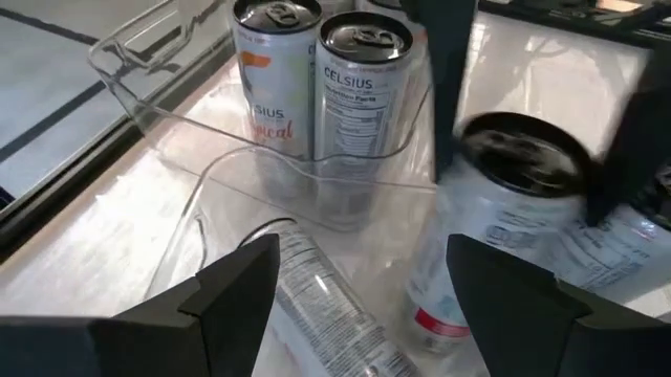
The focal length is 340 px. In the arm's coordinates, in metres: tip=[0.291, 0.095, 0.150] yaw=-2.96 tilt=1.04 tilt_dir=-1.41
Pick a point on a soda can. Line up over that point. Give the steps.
Soda can: at (600, 254)
Where the gripper would land: (351, 342)
Error right in the picture ≈ 0.098 m
Error up in the picture ≈ 0.012 m
Picture right, in the arm's axes = (cos(yaw), sin(yaw)) = (cos(-2.96), sin(-2.96)) = (-0.984, -0.181)
Picture up, in the arm's axes = (-sin(yaw), cos(yaw)) = (0.181, -0.984)
Move = error right × picture right + error up × picture up = 0.098 × (-0.984, -0.181) + 0.012 × (0.181, -0.984) = (-0.094, -0.030) m
New position = tip + move = (0.291, 0.095) + (-0.094, -0.030) = (0.197, 0.065) m
Length of the move = √((-0.094)² + (-0.030)²) = 0.099 m
Lined up already (within 0.02 m)? 0.099 ≥ 0.02, so no
